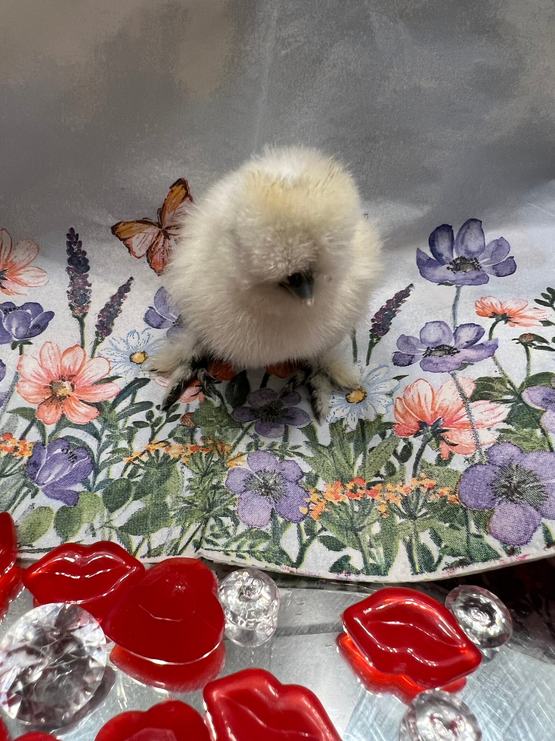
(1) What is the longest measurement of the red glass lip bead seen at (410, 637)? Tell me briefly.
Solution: Roughly 3.5 cm at its longest.
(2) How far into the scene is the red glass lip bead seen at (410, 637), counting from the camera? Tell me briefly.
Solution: 18.3 cm or so.
